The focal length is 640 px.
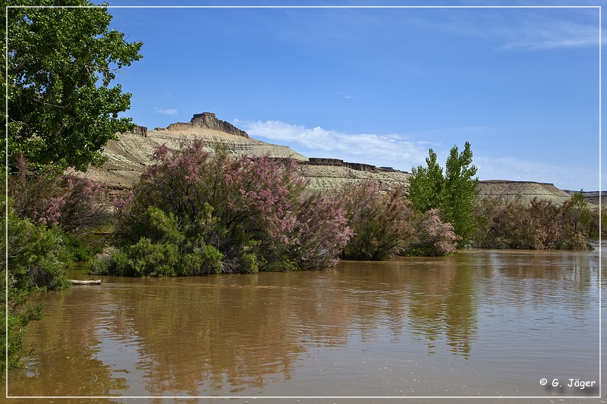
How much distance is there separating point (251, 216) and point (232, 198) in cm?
92

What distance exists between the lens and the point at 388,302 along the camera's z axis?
48.8ft

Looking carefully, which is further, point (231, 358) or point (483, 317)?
point (483, 317)

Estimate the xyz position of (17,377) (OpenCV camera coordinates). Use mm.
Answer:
(-3233, 1978, 7223)

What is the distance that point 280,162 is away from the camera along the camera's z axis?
24656 millimetres

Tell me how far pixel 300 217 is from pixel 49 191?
29.7ft

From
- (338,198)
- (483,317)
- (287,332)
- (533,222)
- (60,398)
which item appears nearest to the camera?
(60,398)

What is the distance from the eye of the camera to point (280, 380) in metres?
7.34

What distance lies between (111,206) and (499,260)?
21164 mm

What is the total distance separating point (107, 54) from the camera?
17.5m

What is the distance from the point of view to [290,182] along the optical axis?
966 inches

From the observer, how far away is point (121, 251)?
68.8ft

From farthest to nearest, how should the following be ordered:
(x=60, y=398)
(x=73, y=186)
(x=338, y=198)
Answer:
1. (x=338, y=198)
2. (x=73, y=186)
3. (x=60, y=398)

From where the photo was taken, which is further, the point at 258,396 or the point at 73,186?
the point at 73,186

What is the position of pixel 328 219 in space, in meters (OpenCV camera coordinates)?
(0.98, 0.69, 25.34)

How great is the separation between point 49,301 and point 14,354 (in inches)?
285

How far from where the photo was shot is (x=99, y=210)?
2520 cm

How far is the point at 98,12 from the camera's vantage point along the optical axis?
17.3m

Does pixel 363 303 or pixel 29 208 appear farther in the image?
pixel 29 208

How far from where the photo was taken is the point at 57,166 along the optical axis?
17.6m

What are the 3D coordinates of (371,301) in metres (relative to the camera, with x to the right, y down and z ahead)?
(1.59, 2.33, 15.03)

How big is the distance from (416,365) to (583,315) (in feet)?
20.9

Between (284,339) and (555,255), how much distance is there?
37.3 m
